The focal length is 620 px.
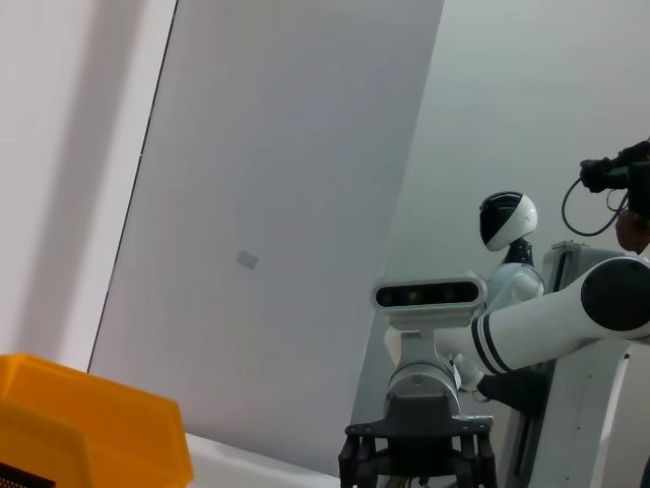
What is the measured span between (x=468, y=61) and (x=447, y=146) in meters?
0.381

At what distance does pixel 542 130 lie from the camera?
2.621m

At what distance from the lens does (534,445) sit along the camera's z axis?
6.618 ft

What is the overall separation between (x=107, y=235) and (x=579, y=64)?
233.7 cm

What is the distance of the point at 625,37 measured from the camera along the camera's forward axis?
2.615 metres

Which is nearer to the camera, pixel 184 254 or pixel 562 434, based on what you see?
pixel 184 254

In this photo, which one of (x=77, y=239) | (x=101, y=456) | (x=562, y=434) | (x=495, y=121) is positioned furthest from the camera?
(x=495, y=121)

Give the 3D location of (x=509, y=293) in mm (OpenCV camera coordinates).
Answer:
(602, 147, 1957)

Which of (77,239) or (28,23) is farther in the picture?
(77,239)

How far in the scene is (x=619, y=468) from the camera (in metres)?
2.652

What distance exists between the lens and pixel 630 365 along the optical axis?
2661 millimetres

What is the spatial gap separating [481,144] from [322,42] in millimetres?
1864

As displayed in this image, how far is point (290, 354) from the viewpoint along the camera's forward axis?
0.924 m

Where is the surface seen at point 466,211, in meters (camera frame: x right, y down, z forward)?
(0.636, -0.149, 2.656)

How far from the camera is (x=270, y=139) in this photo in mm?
938

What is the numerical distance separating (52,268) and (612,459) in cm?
260.4

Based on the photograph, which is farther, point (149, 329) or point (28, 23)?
point (149, 329)

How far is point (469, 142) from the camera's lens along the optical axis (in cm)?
266.4

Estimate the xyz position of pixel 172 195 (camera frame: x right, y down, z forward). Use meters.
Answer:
(-0.226, -0.079, 0.957)

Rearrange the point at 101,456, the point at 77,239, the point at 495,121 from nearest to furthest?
the point at 101,456
the point at 77,239
the point at 495,121

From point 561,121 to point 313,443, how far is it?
2.145 meters

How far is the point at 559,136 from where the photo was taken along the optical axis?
2612mm

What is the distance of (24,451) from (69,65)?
17.87 inches
